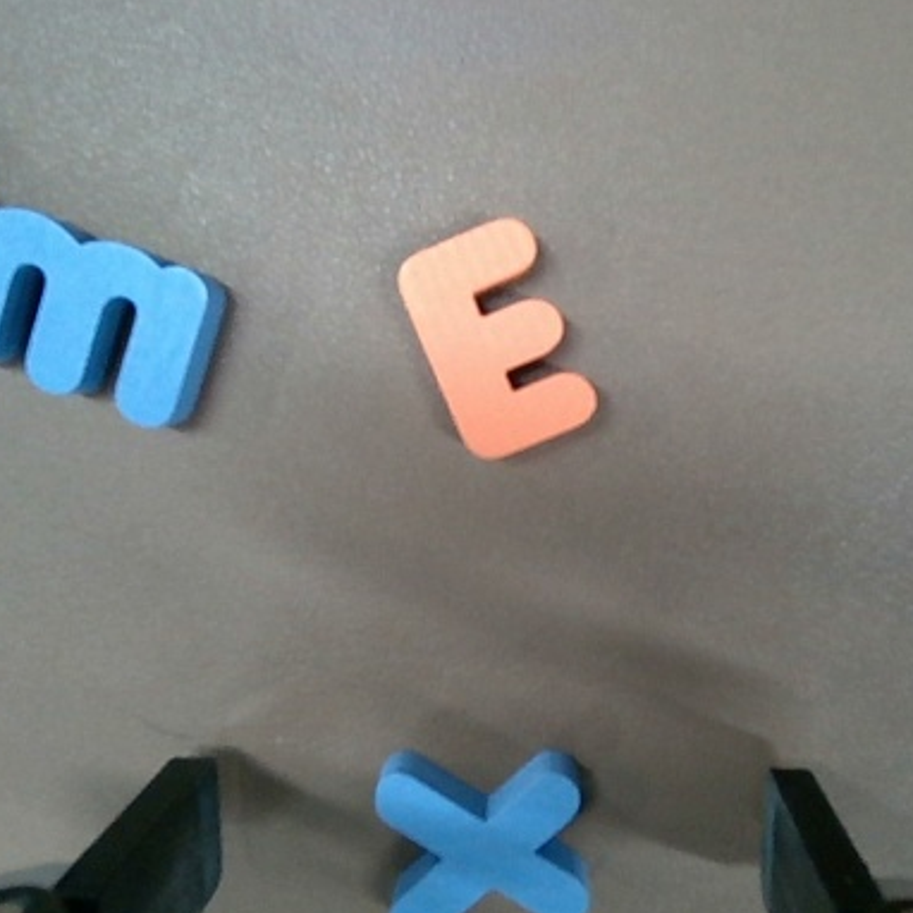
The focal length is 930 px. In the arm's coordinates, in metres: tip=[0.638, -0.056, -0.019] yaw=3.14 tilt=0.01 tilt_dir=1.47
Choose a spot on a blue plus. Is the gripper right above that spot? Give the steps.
Blue plus: pixel (491, 842)
Spot straight below the gripper: (491, 809)
Error right in the picture ≈ 0.002 m
Error up in the picture ≈ 0.006 m (measured in the arm's xy plane; from this camera angle, the point appears below the landing spot)
Picture right, in the arm's axes = (cos(yaw), sin(yaw)) = (cos(3.14), sin(3.14)) = (-1.000, 0.002)
Picture up, in the arm's axes = (-sin(yaw), cos(yaw)) = (-0.002, -1.000)
Move = error right · picture right + error up · picture up = 0.002 · (-1.000, 0.002) + 0.006 · (-0.002, -1.000) = (-0.002, -0.006) m
Target = tip + move = (0.638, -0.056) + (-0.002, -0.006) = (0.636, -0.062) m
Length of the move = √((-0.002)² + (-0.006)²) = 0.006 m
Lined up (within 0.02 m)? 0.006 < 0.02, so yes
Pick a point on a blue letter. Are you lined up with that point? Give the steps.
Blue letter: pixel (46, 292)
Spot straight below the gripper: (491, 809)
Error right in the picture ≈ -0.060 m
Error up in the picture ≈ 0.091 m
Picture right, in the arm's axes = (cos(yaw), sin(yaw)) = (cos(3.14), sin(3.14)) = (-1.000, 0.002)
Picture up, in the arm's axes = (-sin(yaw), cos(yaw)) = (-0.002, -1.000)
Move = error right · picture right + error up · picture up = -0.060 · (-1.000, 0.002) + 0.091 · (-0.002, -1.000) = (0.060, -0.091) m
Target = tip + move = (0.638, -0.056) + (0.060, -0.091) = (0.698, -0.147) m
Length of the move = √(0.060² + (-0.091)²) = 0.109 m
Lined up (within 0.02 m)? 0.109 ≥ 0.02, so no
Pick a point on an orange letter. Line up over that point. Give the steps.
Orange letter: pixel (476, 347)
Spot straight below the gripper: (491, 809)
Error right in the picture ≈ 0.002 m
Error up in the picture ≈ 0.081 m
Picture right, in the arm's axes = (cos(yaw), sin(yaw)) = (cos(3.14), sin(3.14)) = (-1.000, 0.002)
Picture up, in the arm's axes = (-sin(yaw), cos(yaw)) = (-0.002, -1.000)
Move = error right · picture right + error up · picture up = 0.002 · (-1.000, 0.002) + 0.081 · (-0.002, -1.000) = (-0.002, -0.081) m
Target = tip + move = (0.638, -0.056) + (-0.002, -0.081) = (0.636, -0.137) m
Length of the move = √((-0.002)² + (-0.081)²) = 0.081 m
Lined up already (within 0.02 m)? 0.081 ≥ 0.02, so no
